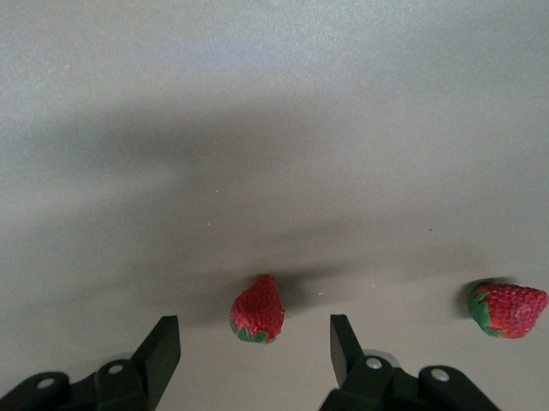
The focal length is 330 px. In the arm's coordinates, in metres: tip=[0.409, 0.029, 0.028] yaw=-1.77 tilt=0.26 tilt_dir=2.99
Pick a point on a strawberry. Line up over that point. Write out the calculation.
Strawberry: pixel (256, 312)
Going straight down, the gripper lands at: (255, 309)
Offset right in the image ≈ 0.000 m
Offset up in the image ≈ -0.001 m
Image right, in the arm's axes = (cos(yaw), sin(yaw)) = (cos(-1.77), sin(-1.77)) = (-0.198, -0.980)
Image up, in the arm's axes = (-sin(yaw), cos(yaw)) = (0.980, -0.198)
Move = offset right × image right + offset up × image up = 0.000 × (-0.198, -0.980) + (-0.001) × (0.980, -0.198) = (-0.001, 0.000) m
Target = tip + move = (0.409, 0.029) + (-0.001, 0.000) = (0.408, 0.029) m
Length of the move = √((-0.001)² + 0.000²) = 0.001 m
Lined up to begin with (within 0.02 m)? 0.001 < 0.02, so yes
